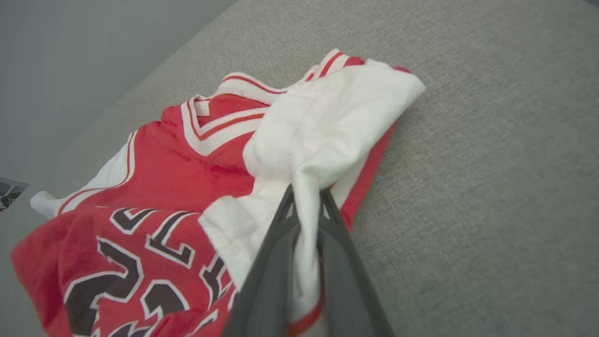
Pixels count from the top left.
Compute the depth difference, the garment near (187,178) minus the point at (467,193). Measure in cm. A rough figure will do. Don't use digits.
six centimetres
So how far is the point at (467,193) from the garment near (187,178) (cm)? A rough figure will do. Don't use digits.
seventeen centimetres
What's the depth to the point at (431,238) (cm)? A rough figure will do. Don't use digits.
eleven centimetres
Please determine how far apart the point at (538,131) and the point at (55,230) are. Measure in cm. A rough figure will do. Don't use digits.
twenty-eight centimetres
Guess how far the point at (538,131) is from the lens. Measure in cm. A rough figure will do. Don't use digits.
eleven centimetres
